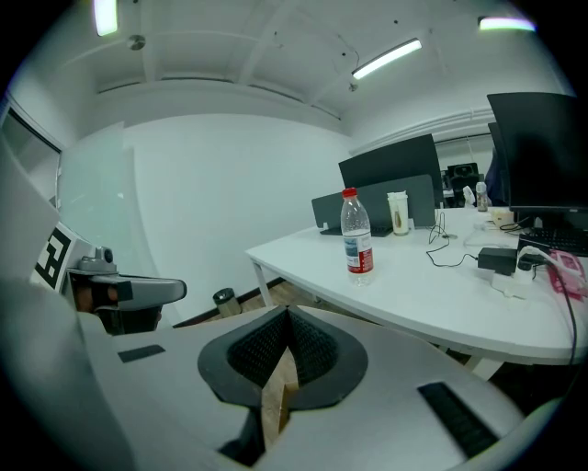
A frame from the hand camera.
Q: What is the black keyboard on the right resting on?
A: The white table
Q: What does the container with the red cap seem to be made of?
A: It seems to be made of clear plastic.
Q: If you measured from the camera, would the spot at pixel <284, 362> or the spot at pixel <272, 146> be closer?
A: The nearer one is the spot at pixel <284, 362>.
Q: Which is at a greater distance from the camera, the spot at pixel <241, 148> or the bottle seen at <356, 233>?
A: Farther: the spot at pixel <241, 148>
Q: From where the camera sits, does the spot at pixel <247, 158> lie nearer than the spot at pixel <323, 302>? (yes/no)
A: No.
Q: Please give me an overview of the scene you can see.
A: I'm in a bright room with white walls and ceiling lights, facing a long white table. On the table are a drink bottle, a pale tumbler, dark monitors, a keyboard and some cables and adapters. My gripper's dark fingers are in front of me, and another gripper-like device is off to the left.
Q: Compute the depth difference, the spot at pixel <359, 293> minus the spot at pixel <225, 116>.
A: My estimate is -3.6 feet.
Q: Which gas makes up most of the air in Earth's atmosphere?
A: Nitrogen
